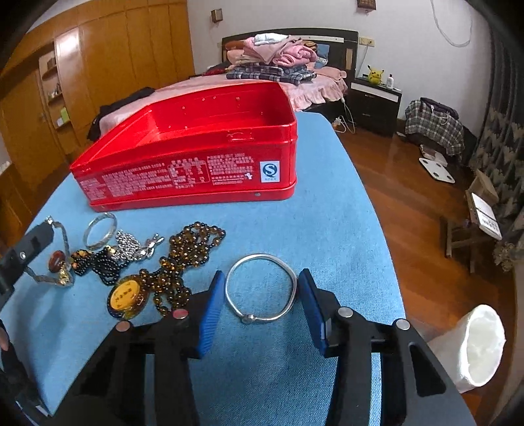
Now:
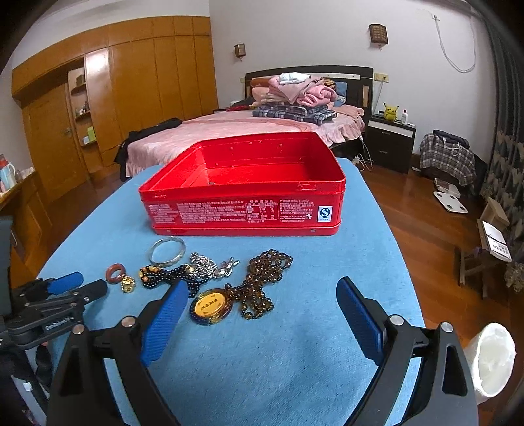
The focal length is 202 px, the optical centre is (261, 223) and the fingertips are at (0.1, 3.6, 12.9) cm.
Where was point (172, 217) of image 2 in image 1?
[102, 191]
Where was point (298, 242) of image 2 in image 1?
[239, 209]
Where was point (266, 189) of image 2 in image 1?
[189, 144]
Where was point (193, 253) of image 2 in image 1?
[118, 231]
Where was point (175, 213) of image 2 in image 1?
[103, 187]
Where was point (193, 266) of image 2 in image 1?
[115, 248]
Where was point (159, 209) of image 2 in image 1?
[90, 184]
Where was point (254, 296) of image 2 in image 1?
[167, 286]
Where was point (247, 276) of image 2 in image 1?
[162, 259]
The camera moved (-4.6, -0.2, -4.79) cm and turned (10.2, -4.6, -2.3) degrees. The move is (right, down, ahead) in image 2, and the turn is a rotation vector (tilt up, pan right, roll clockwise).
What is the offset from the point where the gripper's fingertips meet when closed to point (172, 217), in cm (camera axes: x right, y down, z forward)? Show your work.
Match in image 1: (102, 191)
Lens distortion: too large to triangulate
Depth ≈ 22.8 cm
Right of the camera ≈ -10.8 cm
Down from the camera ≈ -0.8 cm
From the fingertips = (right, down, depth) - fingertips = (-10.8, -0.8, 22.8) - (0.1, 3.6, 12.9) = (-10.9, -4.4, 9.9) cm
Between the fingers? no
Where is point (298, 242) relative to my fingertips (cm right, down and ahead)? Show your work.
Match in image 1: (239, 209)
Lens distortion: small
With the camera's turn undone = (239, 209) rotated by (-10.2, 4.6, 2.3) degrees = (255, 245)
Shift in x = 255 - 298 = -43 px
Pixels from centre = 255 - 261 = -6 px
Depth = (focal length · move right - pixels from centre · move ahead) / shift = (202 · (-4.6) - (-6) · (-4.79)) / (-43) = (-929.2 - 28.74) / (-43) = -957.94 / (-43) = 22.3 cm
Right of the camera = (x - centre x) · depth / focal length = (298 - 261) · 22.3 / 202 = 4.1 cm
Down from the camera = (y - centre y) · depth / focal length = (242 - 223) · 22.3 / 202 = 2.1 cm
From the fingertips = (right, down, depth) - fingertips = (4.1, 2.1, 22.3) - (0.1, 3.6, 12.9) = (4.0, -1.5, 9.4) cm
Between the fingers? no
